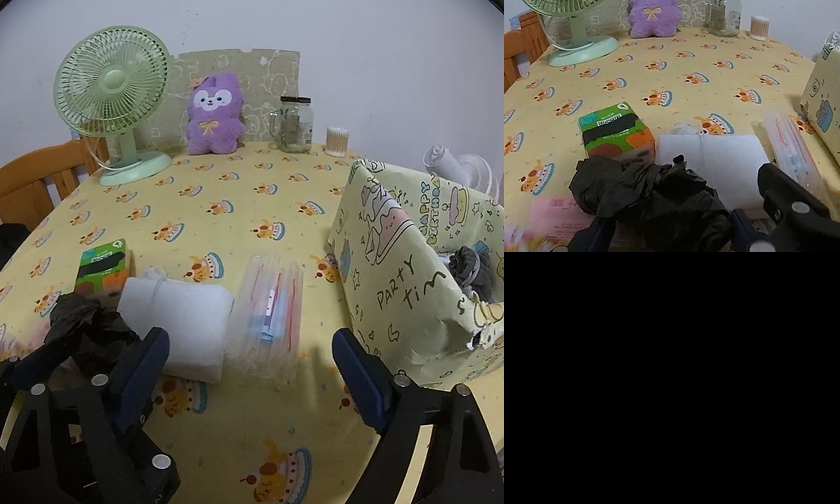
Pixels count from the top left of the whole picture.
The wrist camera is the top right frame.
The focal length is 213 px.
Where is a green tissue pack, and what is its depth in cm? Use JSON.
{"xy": [616, 135], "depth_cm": 15.2}
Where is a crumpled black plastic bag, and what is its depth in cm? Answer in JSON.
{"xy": [658, 200], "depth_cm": 10.1}
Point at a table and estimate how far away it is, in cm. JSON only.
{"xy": [702, 79], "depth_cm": 29.0}
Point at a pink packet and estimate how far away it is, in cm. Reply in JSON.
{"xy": [554, 217], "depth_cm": 12.9}
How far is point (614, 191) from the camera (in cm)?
10.3
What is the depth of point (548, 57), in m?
0.434
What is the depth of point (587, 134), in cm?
15.7
